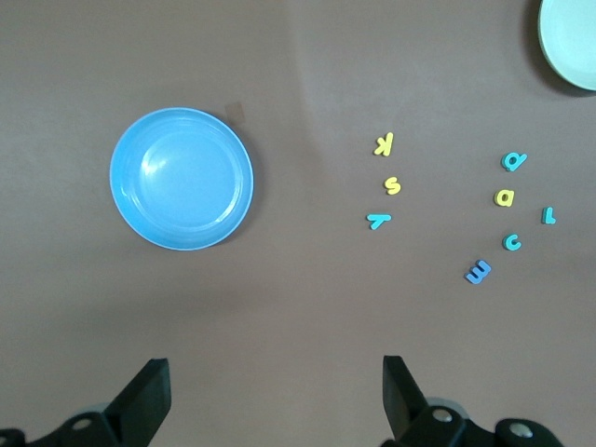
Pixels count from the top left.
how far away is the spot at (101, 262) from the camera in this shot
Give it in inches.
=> ~21.3 inches
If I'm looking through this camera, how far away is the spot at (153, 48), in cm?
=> ~49.3 centimeters
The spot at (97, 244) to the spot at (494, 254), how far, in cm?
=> ~60.9 centimeters
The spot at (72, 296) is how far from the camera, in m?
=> ~0.549 meters
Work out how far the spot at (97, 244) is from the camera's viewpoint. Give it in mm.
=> ~537 millimeters
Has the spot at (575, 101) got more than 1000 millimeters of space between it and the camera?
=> no
